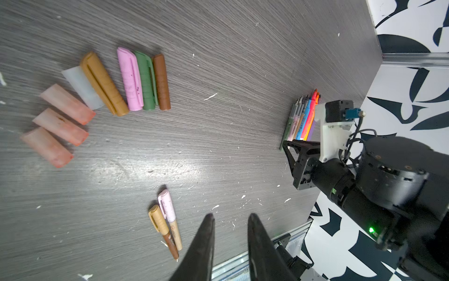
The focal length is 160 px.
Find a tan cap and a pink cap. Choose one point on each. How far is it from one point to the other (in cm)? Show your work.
Tan cap: at (156, 217), depth ≈ 23.7 cm
Pink cap: at (127, 57), depth ≈ 15.4 cm
Offset in the image plane ≈ 18.8 cm
Depth offset = 23.7 − 15.4 = 8.3 cm
Straight-line distance = √(offset in the image plane² + depth offset²) = √(18.8² + 8.3²) = 20.6 cm
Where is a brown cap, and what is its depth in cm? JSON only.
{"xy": [158, 59], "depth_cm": 17.0}
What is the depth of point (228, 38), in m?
0.22
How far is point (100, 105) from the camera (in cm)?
15.5
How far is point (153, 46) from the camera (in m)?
0.17
